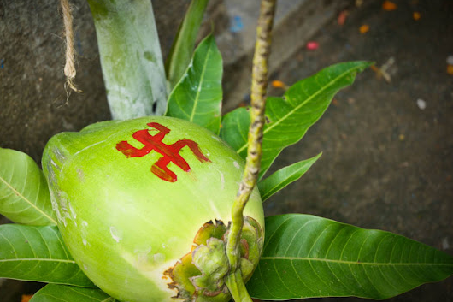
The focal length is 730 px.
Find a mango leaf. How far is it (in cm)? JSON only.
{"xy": [290, 112], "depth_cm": 70.8}
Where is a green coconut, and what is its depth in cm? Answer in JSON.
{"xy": [151, 210], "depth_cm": 55.4}
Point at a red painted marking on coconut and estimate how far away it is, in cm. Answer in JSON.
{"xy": [162, 150], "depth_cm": 58.0}
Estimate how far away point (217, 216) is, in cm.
56.0
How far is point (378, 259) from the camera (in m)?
0.615
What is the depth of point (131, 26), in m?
0.692
